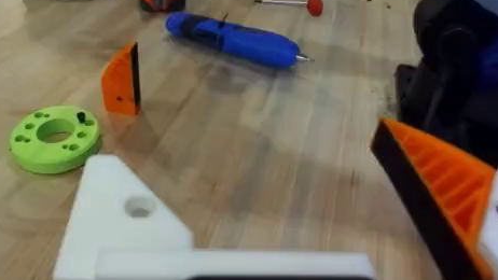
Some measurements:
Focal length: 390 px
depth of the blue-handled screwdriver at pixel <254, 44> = 0.537 m.
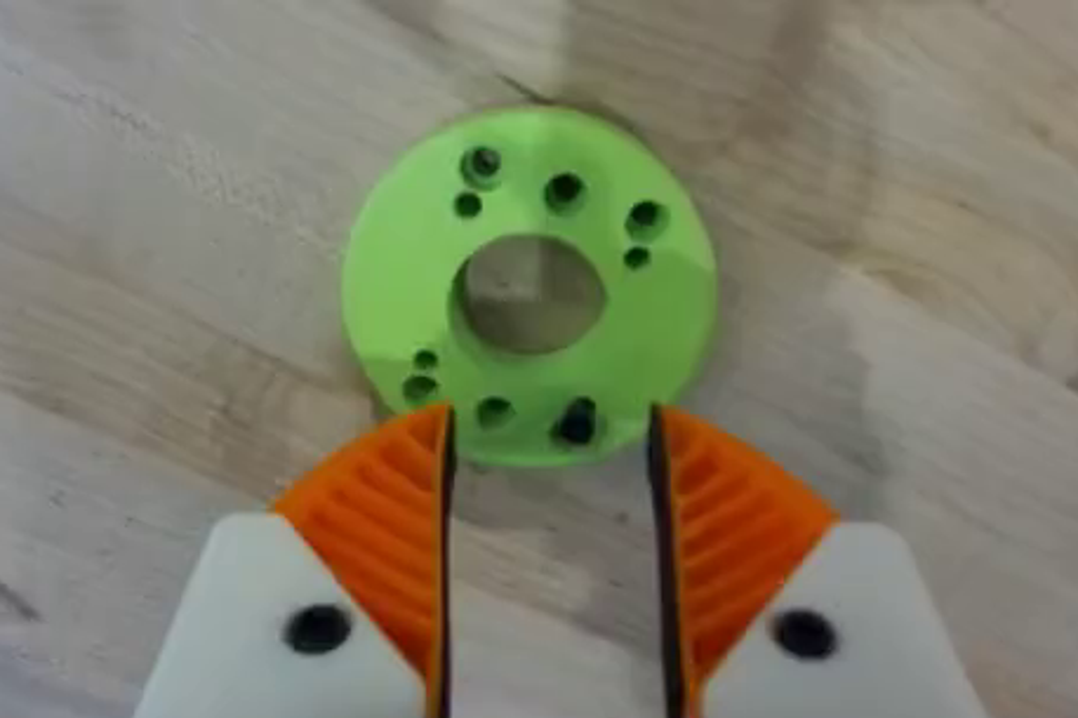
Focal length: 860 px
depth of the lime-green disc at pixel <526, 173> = 0.188 m.
